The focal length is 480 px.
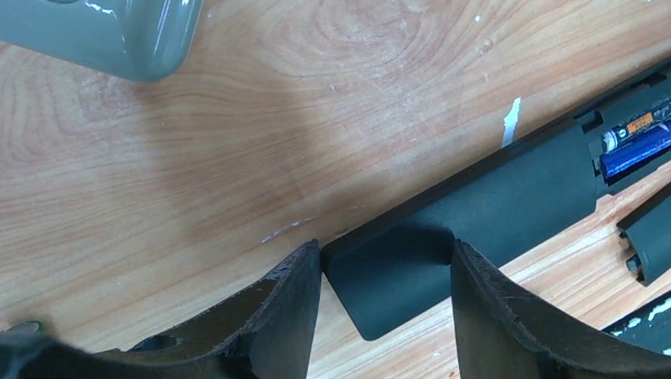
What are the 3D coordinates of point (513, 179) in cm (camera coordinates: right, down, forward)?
(5.8, -0.3, 15.0)

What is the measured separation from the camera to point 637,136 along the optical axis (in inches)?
6.02

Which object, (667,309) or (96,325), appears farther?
(667,309)

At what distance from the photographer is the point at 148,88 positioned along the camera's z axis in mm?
125

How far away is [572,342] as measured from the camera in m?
0.07

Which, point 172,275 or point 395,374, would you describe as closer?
point 172,275

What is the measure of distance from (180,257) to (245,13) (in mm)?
71

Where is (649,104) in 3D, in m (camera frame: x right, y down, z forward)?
(0.106, -0.029, 0.150)

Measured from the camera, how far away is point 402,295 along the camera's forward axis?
15.3 centimetres

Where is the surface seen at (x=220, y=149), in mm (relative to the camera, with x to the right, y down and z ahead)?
(-31, -11, 135)

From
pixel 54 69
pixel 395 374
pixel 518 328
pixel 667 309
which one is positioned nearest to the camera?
pixel 518 328

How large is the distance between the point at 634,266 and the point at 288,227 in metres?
0.15

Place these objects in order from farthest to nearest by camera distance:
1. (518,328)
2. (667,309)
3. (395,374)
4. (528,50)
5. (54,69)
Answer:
(667,309)
(395,374)
(528,50)
(54,69)
(518,328)

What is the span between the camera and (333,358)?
0.565ft

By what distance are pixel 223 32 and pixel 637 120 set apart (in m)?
0.13

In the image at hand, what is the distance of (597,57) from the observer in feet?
0.49

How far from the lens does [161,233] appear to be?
140 millimetres

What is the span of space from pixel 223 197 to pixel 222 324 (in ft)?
0.20

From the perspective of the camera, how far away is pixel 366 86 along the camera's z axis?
137mm

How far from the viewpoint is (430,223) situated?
0.15m

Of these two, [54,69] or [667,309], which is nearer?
[54,69]

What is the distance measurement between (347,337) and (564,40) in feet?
0.41

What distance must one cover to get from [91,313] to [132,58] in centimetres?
7.9
